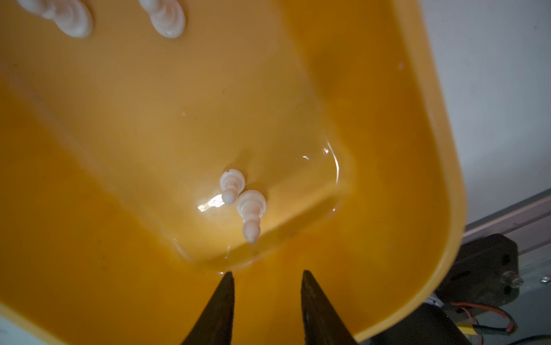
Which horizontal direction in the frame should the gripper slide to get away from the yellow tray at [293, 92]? left
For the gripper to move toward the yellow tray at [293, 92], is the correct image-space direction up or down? up
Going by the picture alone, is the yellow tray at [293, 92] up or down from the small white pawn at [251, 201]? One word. up
